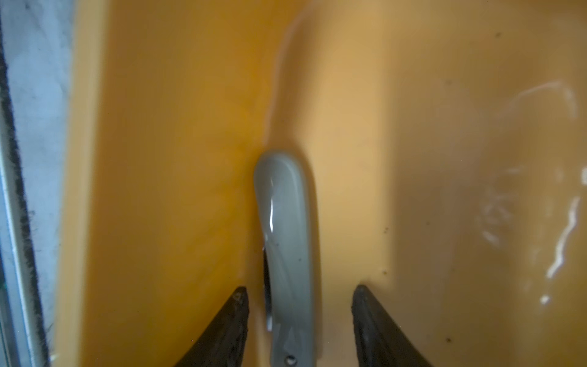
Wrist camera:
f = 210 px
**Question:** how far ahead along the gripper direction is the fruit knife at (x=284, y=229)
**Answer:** 1.0 cm.

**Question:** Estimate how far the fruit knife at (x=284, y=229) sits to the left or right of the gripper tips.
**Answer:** 0.5 cm to the left.

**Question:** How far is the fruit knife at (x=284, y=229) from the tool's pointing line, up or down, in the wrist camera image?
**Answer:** 3.0 cm up.

